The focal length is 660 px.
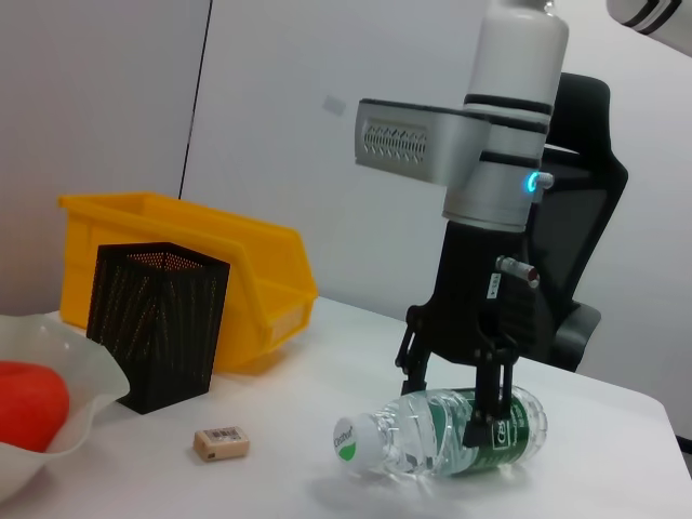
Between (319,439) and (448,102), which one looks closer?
(319,439)

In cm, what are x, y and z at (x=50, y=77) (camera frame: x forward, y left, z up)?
(64.5, 27.9, 18.0)

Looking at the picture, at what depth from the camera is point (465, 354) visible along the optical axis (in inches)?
16.37

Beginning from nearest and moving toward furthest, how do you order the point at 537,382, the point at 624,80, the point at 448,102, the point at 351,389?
the point at 351,389 → the point at 537,382 → the point at 448,102 → the point at 624,80

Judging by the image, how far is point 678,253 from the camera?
237.1cm

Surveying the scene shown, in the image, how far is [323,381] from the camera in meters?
0.61

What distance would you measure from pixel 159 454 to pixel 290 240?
286mm

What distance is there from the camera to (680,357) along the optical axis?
2451mm

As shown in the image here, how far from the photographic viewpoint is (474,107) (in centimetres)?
38.2

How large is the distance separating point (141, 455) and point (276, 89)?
60.2 cm

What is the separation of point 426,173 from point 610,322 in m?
2.31

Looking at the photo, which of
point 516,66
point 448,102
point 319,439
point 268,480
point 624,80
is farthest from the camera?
point 624,80

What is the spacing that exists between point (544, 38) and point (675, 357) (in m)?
2.42

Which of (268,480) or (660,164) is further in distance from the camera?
(660,164)

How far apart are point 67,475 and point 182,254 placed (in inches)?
8.05

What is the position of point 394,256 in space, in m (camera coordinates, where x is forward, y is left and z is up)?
(0.910, -0.077, 0.007)

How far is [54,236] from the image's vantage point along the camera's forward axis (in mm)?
709

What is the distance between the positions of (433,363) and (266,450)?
0.30 metres

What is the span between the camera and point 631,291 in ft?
7.93

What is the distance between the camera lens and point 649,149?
7.562ft

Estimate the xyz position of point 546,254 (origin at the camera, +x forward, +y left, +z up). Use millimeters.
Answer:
(1723, -542, 20)

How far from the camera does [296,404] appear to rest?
21.61 inches

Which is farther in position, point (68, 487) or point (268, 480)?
point (268, 480)
